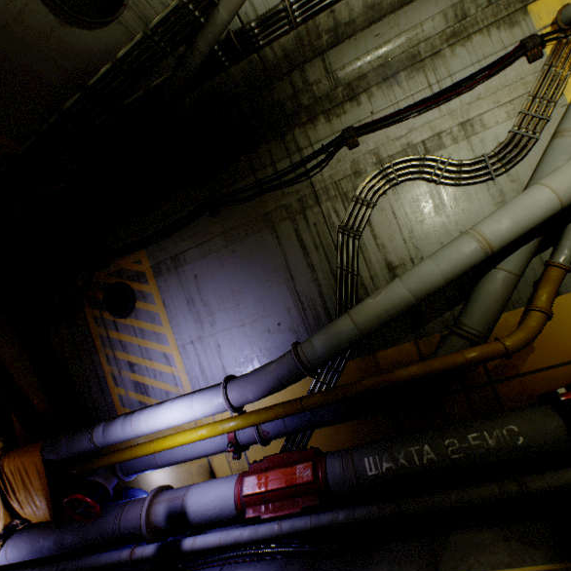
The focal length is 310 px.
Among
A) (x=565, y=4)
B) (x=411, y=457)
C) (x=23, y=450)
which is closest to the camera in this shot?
(x=411, y=457)

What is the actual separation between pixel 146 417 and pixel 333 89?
687 centimetres

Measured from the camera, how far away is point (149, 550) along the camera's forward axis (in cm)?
505

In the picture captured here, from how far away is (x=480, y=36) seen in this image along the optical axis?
5.18 metres

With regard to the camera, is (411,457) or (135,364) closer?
(411,457)

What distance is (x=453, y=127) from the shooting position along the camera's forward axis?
208 inches

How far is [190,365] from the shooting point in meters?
6.70

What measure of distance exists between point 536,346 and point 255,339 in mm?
4868

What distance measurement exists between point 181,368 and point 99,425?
68.9 inches

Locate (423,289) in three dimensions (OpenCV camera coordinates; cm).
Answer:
(192, 6, 429)

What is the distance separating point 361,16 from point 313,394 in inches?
237

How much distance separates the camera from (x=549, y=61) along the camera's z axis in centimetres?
483

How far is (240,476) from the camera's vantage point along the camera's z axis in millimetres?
5320

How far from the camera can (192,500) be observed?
17.6 feet

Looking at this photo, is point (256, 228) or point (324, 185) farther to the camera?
point (256, 228)

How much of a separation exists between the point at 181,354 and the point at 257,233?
121 inches

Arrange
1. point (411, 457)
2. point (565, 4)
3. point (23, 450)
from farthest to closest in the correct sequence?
point (23, 450), point (565, 4), point (411, 457)

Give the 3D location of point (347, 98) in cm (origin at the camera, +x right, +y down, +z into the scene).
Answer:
(113, -341, 579)

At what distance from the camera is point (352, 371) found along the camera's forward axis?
575 cm

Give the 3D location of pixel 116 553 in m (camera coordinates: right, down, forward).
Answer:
(-2.89, 4.59, 5.27)

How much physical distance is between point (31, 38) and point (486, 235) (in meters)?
6.03

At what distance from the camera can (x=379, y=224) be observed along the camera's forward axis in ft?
18.4

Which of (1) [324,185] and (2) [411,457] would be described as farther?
(1) [324,185]
